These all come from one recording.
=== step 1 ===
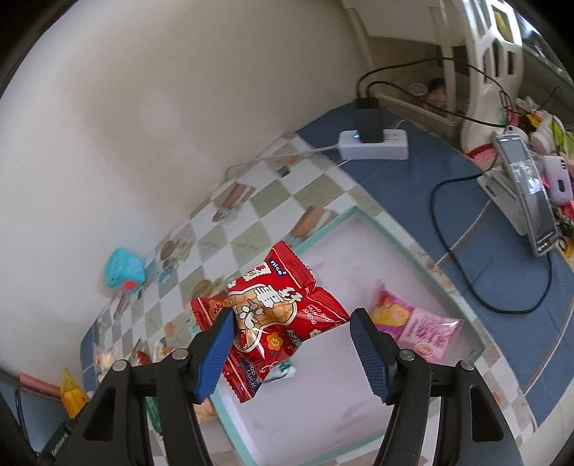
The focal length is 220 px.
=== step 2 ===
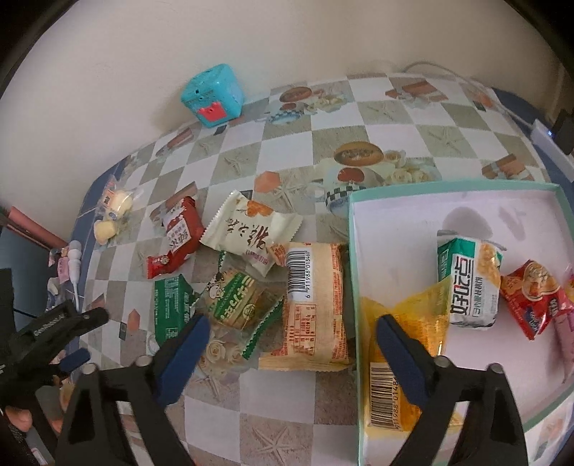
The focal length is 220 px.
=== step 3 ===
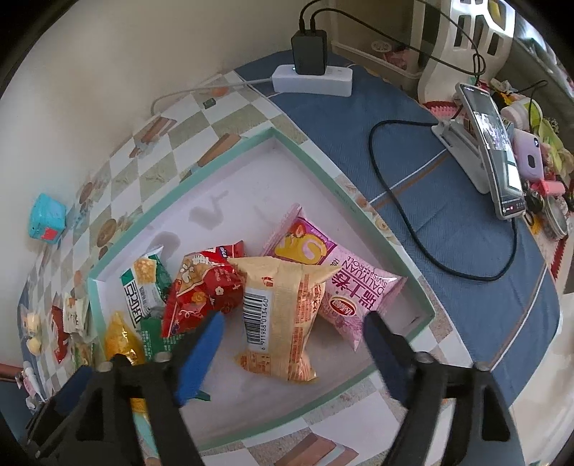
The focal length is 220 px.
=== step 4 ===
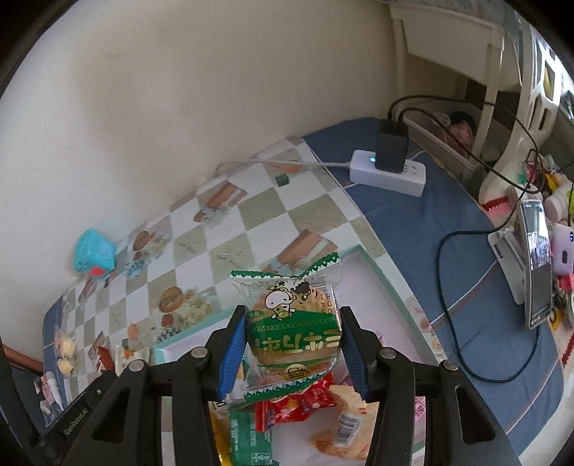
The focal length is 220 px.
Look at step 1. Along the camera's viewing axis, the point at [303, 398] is 21 cm out.
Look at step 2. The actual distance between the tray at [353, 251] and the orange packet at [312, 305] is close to 5 cm.
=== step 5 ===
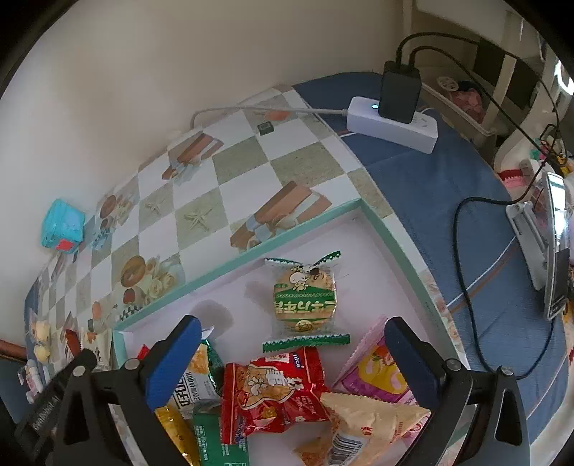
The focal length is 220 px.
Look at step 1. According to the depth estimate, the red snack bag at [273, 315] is 11 cm from the camera.
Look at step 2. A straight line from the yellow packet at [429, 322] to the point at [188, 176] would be 33 cm long.
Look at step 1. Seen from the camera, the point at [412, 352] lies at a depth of 7 cm.
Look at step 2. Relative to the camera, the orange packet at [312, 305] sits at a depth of 13 cm.
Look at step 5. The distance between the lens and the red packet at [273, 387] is 12 cm.
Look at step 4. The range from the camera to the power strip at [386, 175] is 28 cm.
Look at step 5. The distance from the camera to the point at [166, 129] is 28 cm.
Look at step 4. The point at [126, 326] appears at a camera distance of 29 cm.
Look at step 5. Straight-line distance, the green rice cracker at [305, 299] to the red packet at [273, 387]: 7 cm.
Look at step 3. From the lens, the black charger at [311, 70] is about 22 cm away.
